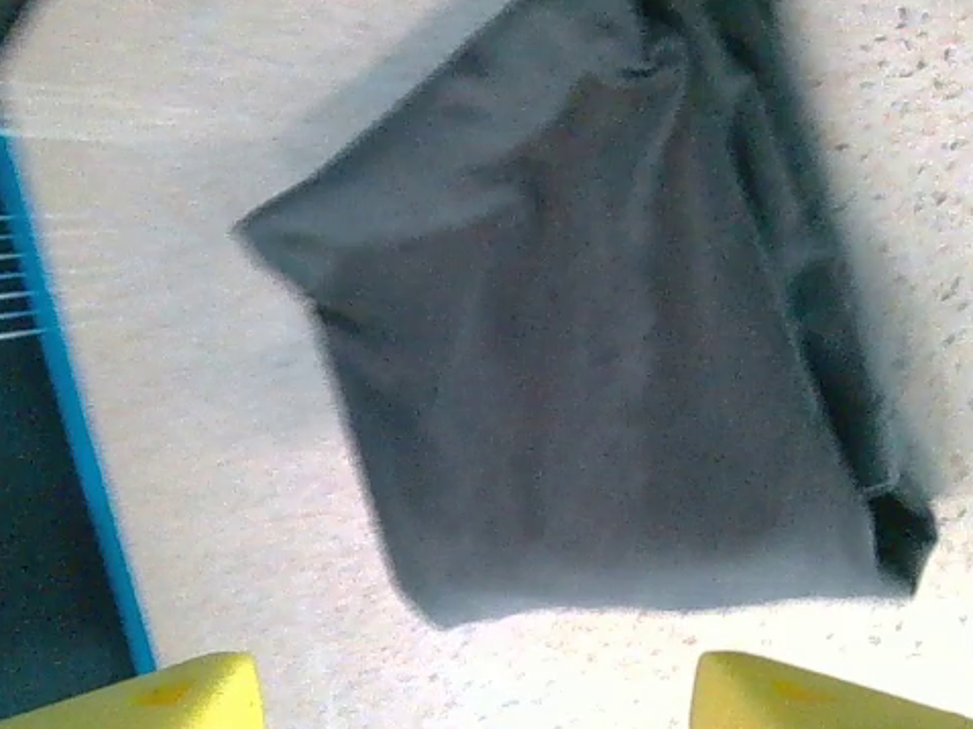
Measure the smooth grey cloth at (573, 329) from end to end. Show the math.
Actual size ≈ 18.8 cm
Edge pixels: (489, 25), (651, 607)
Apparent size = √((651 - 489)² + (607 - 25)²) = 604 px
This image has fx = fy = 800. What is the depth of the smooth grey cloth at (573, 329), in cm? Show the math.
Distance from the camera = focal length × actual size / apparent size = 800 × 18.8 / 604 = 24.9 cm
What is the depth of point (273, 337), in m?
0.47
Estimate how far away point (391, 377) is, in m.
0.35
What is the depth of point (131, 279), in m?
0.58
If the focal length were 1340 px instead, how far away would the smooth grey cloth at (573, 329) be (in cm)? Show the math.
Distance from the camera = focal length × actual size / apparent size = 1340 × 18.8 / 604 = 41.7 cm
